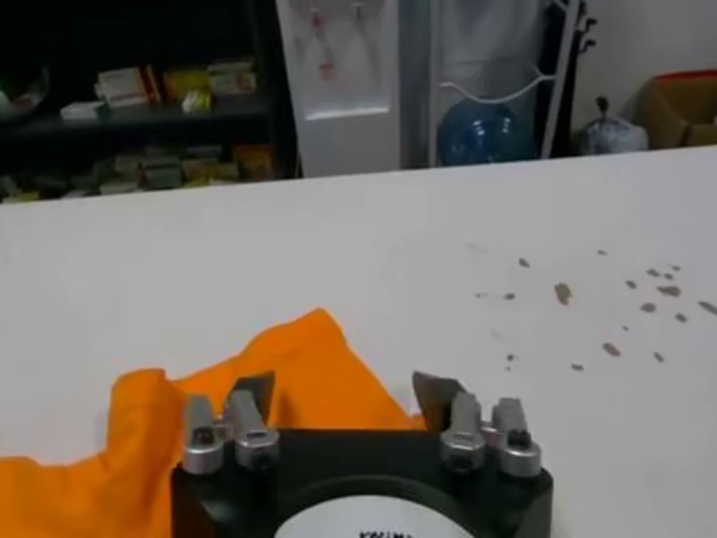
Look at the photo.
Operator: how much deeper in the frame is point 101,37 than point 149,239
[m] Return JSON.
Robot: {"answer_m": 1.18}
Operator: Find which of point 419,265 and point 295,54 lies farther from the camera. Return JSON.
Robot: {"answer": "point 295,54"}
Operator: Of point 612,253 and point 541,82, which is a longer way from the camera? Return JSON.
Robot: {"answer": "point 541,82"}
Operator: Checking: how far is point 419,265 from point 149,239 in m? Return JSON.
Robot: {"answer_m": 0.20}
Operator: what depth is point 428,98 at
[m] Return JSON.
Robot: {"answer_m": 1.61}
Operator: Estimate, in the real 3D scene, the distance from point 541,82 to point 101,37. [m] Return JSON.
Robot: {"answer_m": 1.39}
